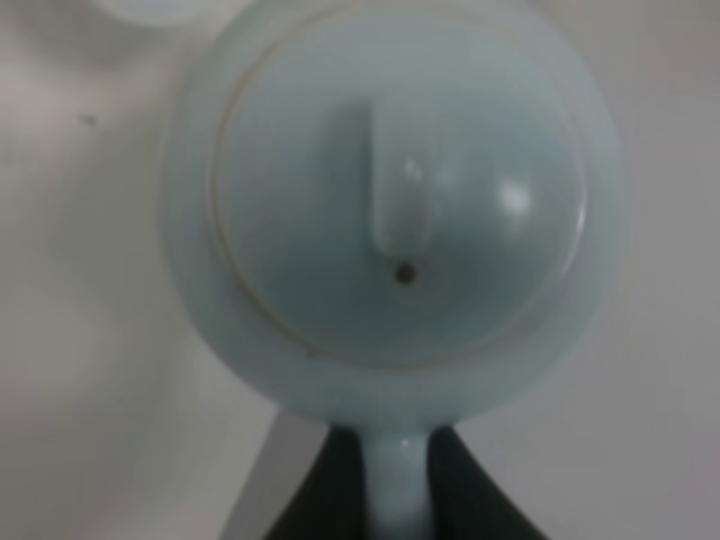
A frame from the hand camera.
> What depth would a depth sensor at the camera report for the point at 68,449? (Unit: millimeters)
207
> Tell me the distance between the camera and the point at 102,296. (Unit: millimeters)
198
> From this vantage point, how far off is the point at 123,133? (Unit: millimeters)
186
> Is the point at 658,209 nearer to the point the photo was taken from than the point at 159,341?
Nope.
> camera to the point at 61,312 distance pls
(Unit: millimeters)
188
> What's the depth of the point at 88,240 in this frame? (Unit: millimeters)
187
